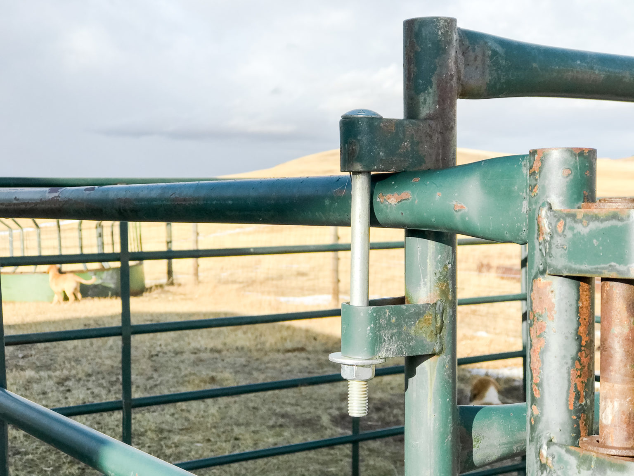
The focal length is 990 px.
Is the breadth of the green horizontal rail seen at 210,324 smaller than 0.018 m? No.
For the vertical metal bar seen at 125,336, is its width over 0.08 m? No.
